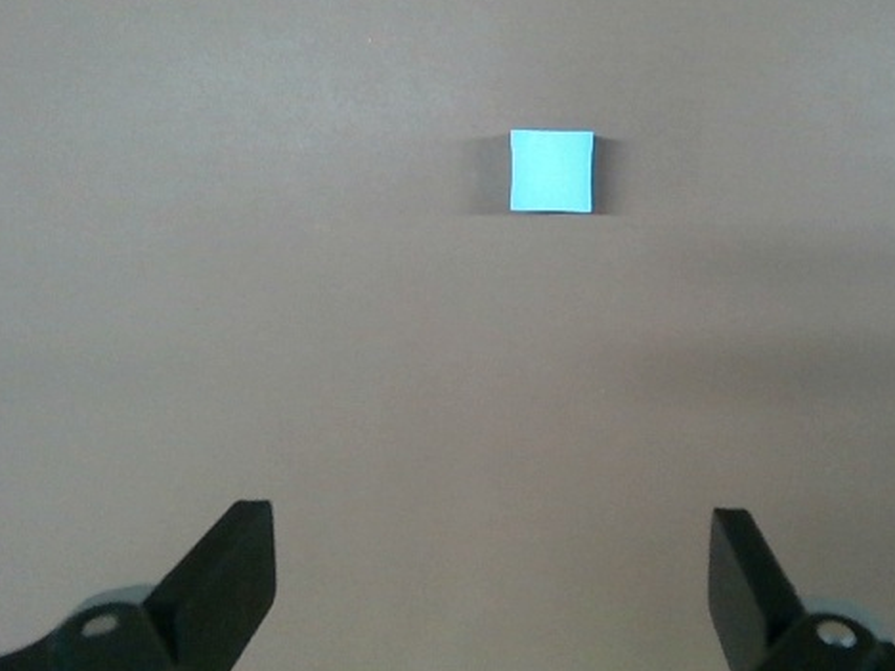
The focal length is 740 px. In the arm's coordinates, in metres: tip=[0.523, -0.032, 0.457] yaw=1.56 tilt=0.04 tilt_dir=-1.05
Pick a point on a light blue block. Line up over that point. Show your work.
Light blue block: at (553, 161)
Spot straight below the gripper: (546, 285)
Gap right in the picture ≈ 0.009 m
Gap up in the picture ≈ 0.100 m
Picture right, in the arm's axes = (cos(yaw), sin(yaw)) = (cos(1.56), sin(1.56)) = (0.011, 1.000)
Picture up, in the arm's axes = (-sin(yaw), cos(yaw)) = (-1.000, 0.011)
Move = gap right × picture right + gap up × picture up = 0.009 × (0.011, 1.000) + 0.100 × (-1.000, 0.011) = (-0.100, 0.010) m
Goal = tip + move = (0.523, -0.032) + (-0.100, 0.010) = (0.423, -0.022) m
Length of the move = √((-0.100)² + 0.010²) = 0.100 m
Lined up already (within 0.02 m)? 0.100 ≥ 0.02, so no
